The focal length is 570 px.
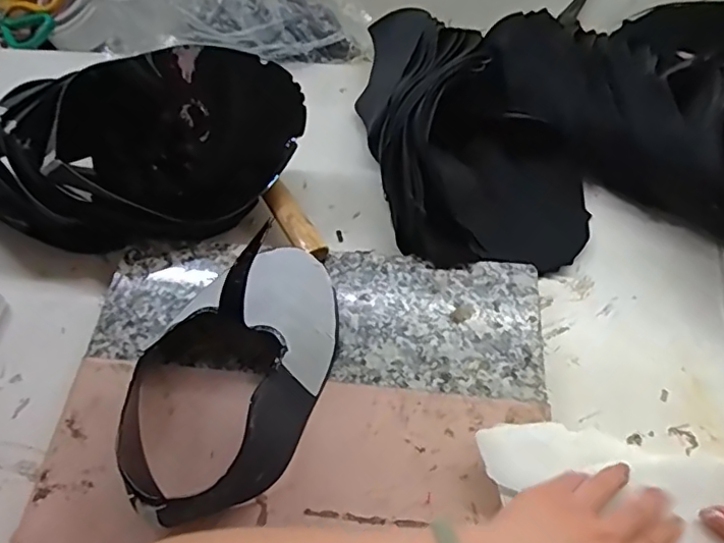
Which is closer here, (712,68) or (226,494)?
(226,494)

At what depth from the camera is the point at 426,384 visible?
45.9 cm

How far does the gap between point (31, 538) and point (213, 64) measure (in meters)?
0.41

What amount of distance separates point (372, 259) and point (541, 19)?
341 mm

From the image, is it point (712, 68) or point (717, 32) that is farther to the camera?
point (717, 32)

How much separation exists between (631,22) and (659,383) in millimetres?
459

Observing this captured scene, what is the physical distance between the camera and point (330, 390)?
0.45 meters

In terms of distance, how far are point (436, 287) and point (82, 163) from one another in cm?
39.3

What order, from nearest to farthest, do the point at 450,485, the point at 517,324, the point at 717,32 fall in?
the point at 450,485 < the point at 517,324 < the point at 717,32

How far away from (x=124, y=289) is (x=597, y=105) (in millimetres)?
484

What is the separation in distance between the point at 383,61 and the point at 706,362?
437mm

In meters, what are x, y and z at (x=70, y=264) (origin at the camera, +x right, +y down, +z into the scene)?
(-0.285, -0.007, 0.556)

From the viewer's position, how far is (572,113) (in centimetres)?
59.3

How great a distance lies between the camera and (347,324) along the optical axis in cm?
48.7

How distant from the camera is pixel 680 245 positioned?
558mm

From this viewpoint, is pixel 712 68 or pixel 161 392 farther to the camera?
pixel 712 68

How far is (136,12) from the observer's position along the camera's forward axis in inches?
28.21

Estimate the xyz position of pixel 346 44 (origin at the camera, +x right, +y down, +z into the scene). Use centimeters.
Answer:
(-1.9, -28.5, 73.2)

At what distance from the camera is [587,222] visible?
1.865 feet

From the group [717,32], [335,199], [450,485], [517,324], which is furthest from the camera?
[717,32]

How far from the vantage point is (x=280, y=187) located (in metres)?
0.54

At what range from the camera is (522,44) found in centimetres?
64.8

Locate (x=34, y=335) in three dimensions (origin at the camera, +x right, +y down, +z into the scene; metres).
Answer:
(-0.294, 0.058, 0.508)
